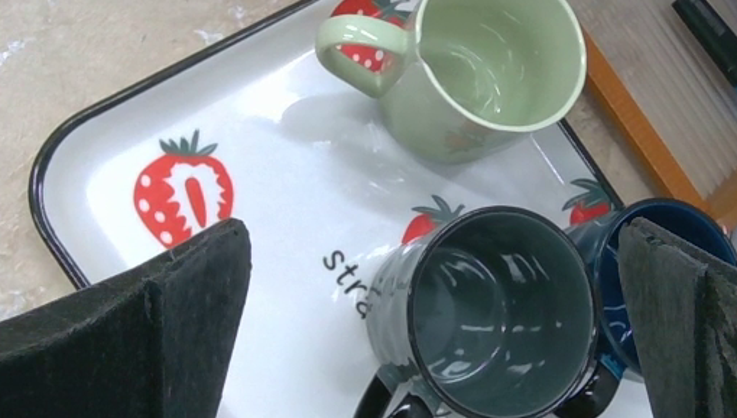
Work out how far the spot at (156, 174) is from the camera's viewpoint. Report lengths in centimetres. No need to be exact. Around 32 centimetres.
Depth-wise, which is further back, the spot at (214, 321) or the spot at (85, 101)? The spot at (85, 101).
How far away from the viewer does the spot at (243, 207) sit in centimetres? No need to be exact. Around 33 centimetres.
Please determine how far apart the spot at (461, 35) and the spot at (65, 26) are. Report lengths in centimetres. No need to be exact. Around 21 centimetres.
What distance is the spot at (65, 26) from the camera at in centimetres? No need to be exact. Around 33 centimetres.
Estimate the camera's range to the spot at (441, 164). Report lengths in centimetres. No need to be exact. Around 35 centimetres.
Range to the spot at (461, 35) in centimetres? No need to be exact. Around 35 centimetres.
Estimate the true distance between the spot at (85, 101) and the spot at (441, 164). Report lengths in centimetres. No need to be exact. Around 18 centimetres.
